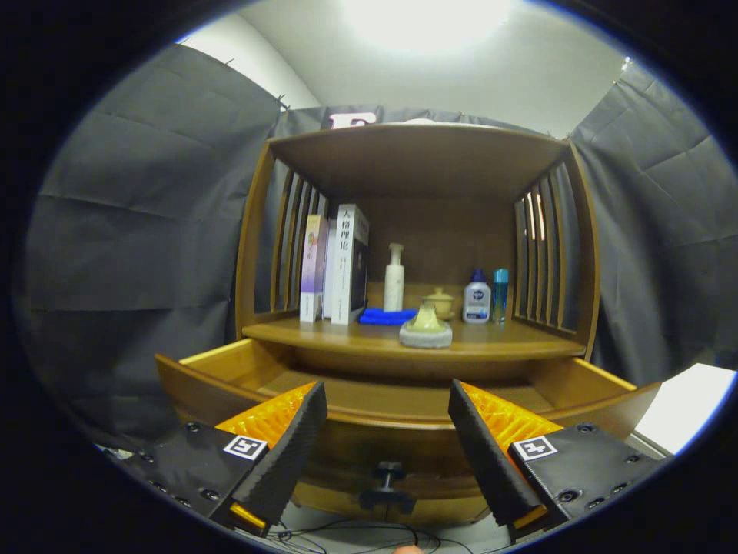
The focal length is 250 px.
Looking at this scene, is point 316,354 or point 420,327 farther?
point 316,354

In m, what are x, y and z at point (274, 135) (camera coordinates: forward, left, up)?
(1.148, 0.560, 0.928)

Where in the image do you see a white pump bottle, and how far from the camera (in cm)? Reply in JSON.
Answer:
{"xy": [394, 278], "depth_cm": 55.3}

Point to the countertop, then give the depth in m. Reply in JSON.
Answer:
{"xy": [510, 338], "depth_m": 0.355}

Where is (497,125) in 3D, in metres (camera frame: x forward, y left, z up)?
(1.270, -0.847, 1.228)

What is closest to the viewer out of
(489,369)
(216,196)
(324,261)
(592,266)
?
(592,266)

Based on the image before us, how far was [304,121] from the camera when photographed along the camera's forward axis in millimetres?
1215

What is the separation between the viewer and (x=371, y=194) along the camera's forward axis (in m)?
0.649

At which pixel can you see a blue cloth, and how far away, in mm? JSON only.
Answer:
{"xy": [387, 315], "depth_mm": 493}

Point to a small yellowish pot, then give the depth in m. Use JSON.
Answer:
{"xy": [440, 302], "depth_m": 0.535}

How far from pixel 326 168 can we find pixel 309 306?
33.9 cm

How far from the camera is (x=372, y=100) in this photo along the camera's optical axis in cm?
151.0

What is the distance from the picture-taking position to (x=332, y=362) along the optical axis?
1.478 ft

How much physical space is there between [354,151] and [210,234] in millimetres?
708

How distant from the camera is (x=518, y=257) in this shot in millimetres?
563

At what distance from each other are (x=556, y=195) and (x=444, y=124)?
0.842ft

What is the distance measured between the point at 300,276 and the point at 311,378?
25.1cm

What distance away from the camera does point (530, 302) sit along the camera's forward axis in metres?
0.483

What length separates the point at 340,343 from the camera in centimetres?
33.1

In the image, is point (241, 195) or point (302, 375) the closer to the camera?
point (302, 375)

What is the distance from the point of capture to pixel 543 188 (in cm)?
40.4

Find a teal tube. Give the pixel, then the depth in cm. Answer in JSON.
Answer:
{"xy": [500, 294], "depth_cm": 51.6}
